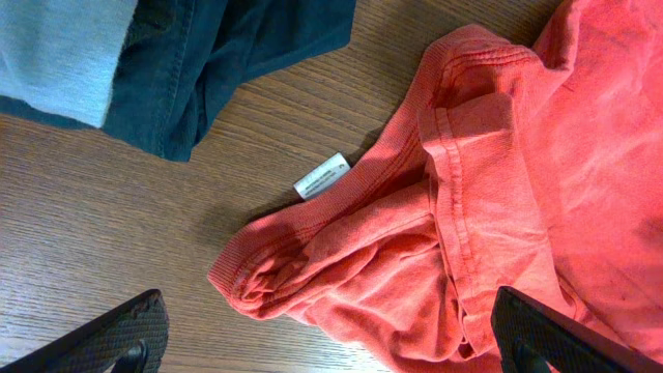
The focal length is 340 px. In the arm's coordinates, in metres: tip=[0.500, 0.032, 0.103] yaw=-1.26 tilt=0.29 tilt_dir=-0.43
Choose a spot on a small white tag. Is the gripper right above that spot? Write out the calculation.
Small white tag: at (327, 172)
Where the gripper would land: (296, 201)
Error right in the image ≈ 0.019 m
Error up in the image ≈ 0.016 m
Image right, in the arm's axes = (cos(yaw), sin(yaw)) = (cos(-1.26), sin(-1.26)) = (0.306, -0.952)
Image up, in the arm's axes = (-sin(yaw), cos(yaw)) = (0.952, 0.306)
Move = error right × image right + error up × image up = 0.019 × (0.306, -0.952) + 0.016 × (0.952, 0.306) = (0.021, -0.013) m
New position = tip + move = (0.500, 0.032) + (0.021, -0.013) = (0.521, 0.019) m
Length of the move = √(0.021² + (-0.013)²) = 0.025 m
Lined up (within 0.02 m)? 0.025 ≥ 0.02, so no
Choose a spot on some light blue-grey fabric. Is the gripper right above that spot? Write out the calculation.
Light blue-grey fabric: at (63, 35)
Where the gripper would land: (296, 201)
Error right in the image ≈ -0.074 m
Error up in the image ≈ 0.074 m
Image right, in the arm's axes = (cos(yaw), sin(yaw)) = (cos(-1.26), sin(-1.26)) = (0.306, -0.952)
Image up, in the arm's axes = (-sin(yaw), cos(yaw)) = (0.952, 0.306)
Move = error right × image right + error up × image up = -0.074 × (0.306, -0.952) + 0.074 × (0.952, 0.306) = (0.048, 0.093) m
New position = tip + move = (0.500, 0.032) + (0.048, 0.093) = (0.548, 0.125) m
Length of the move = √(0.048² + 0.093²) = 0.105 m
Lined up (within 0.02 m)? 0.105 ≥ 0.02, so no
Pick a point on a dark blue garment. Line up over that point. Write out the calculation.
Dark blue garment: at (226, 40)
Where the gripper would land: (296, 201)
Error right in the image ≈ -0.031 m
Error up in the image ≈ 0.081 m
Image right, in the arm's axes = (cos(yaw), sin(yaw)) = (cos(-1.26), sin(-1.26)) = (0.306, -0.952)
Image up, in the arm's axes = (-sin(yaw), cos(yaw)) = (0.952, 0.306)
Move = error right × image right + error up × image up = -0.031 × (0.306, -0.952) + 0.081 × (0.952, 0.306) = (0.068, 0.054) m
New position = tip + move = (0.500, 0.032) + (0.068, 0.054) = (0.568, 0.086) m
Length of the move = √(0.068² + 0.054²) = 0.087 m
Lined up before moving (within 0.02 m)? 0.087 ≥ 0.02, so no
